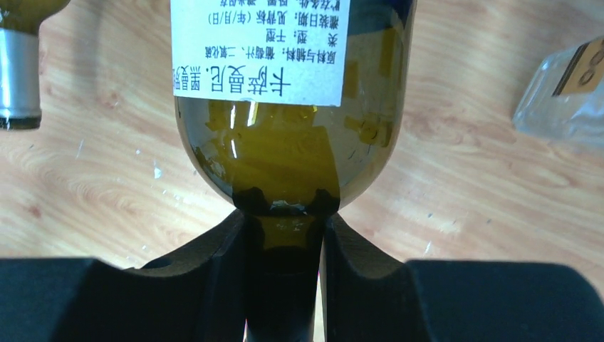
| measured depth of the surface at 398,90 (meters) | 0.096 |
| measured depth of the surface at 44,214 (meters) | 0.345 |
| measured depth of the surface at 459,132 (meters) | 0.240 |
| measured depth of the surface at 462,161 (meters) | 0.243 |
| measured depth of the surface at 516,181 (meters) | 0.237 |
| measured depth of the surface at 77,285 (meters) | 0.034 |
